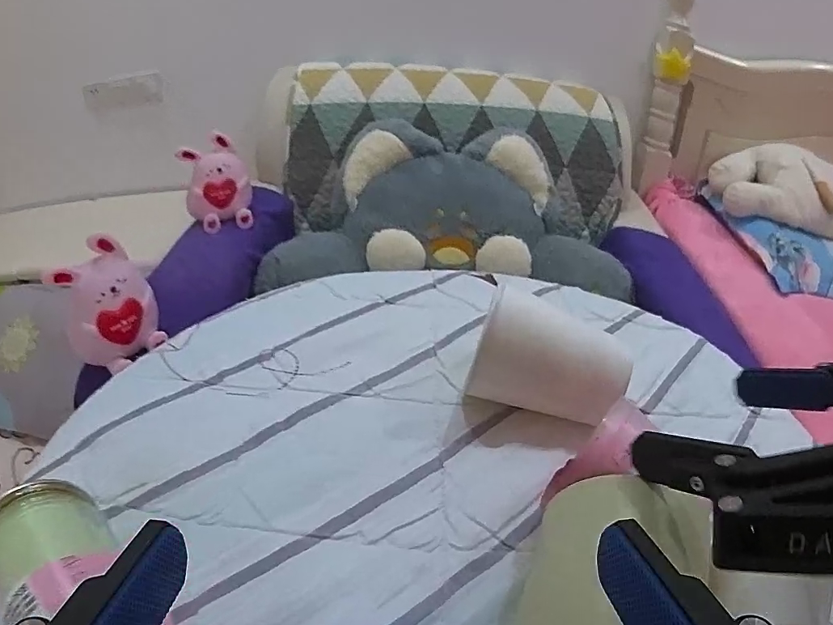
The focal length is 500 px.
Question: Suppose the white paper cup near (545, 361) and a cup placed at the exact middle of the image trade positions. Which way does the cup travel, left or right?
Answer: right

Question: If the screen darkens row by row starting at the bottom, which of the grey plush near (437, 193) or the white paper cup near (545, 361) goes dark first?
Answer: the white paper cup

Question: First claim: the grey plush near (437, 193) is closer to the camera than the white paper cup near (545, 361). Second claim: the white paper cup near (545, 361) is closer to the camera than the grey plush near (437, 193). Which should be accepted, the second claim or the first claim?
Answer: the second claim

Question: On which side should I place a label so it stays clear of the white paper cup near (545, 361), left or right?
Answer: left

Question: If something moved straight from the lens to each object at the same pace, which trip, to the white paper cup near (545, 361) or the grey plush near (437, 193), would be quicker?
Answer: the white paper cup

